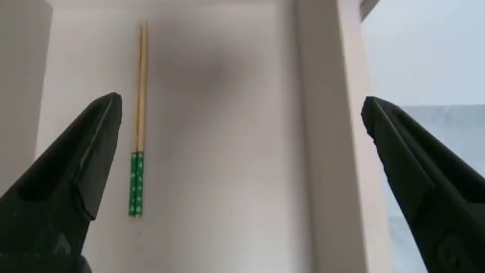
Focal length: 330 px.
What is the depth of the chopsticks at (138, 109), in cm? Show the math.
Real size ≈ 23.3 cm
Endpoints: (135, 215), (142, 24)
Size in the image = √((142 - 135)² + (215 - 24)²) = 191 px
Distance = focal length × real size / size in the image = 330 × 23.3 / 191 = 40.3 cm
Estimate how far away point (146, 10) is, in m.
0.412
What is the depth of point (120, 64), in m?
0.406
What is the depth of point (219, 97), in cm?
40.6
